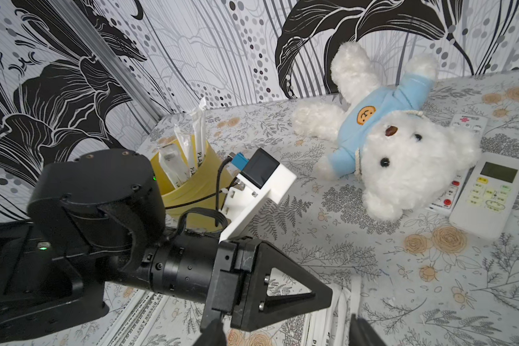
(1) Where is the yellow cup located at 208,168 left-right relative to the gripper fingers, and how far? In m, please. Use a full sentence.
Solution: The sideways correction needed to align the end effector with the yellow cup located at 208,168 is 0.111 m to the left.
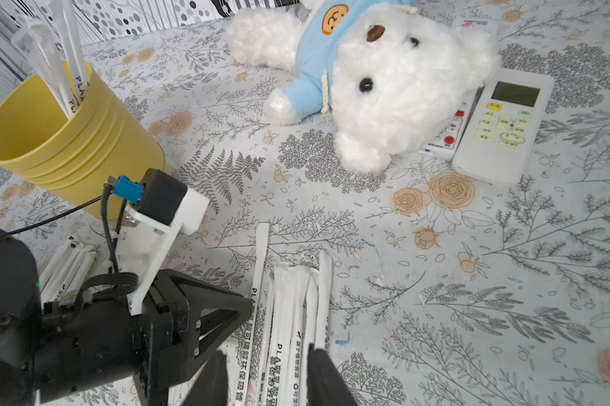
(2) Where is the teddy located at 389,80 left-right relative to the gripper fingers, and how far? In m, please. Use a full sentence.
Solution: The sideways correction needed to align the end effector with the teddy located at 389,80 is 0.101 m to the right.
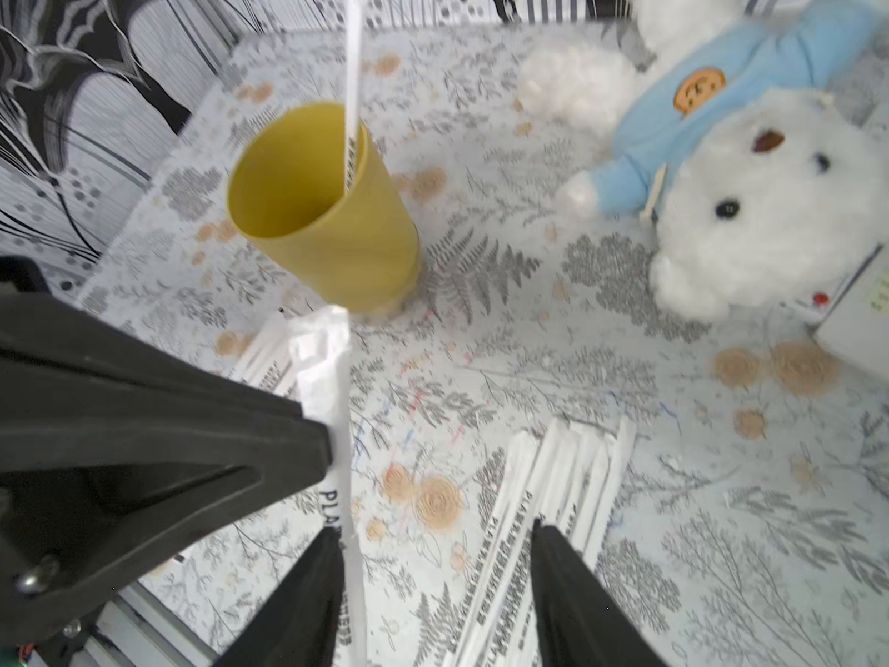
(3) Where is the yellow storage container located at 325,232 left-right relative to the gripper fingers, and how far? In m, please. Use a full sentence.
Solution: The sideways correction needed to align the end effector with the yellow storage container located at 325,232 is 0.076 m to the left.
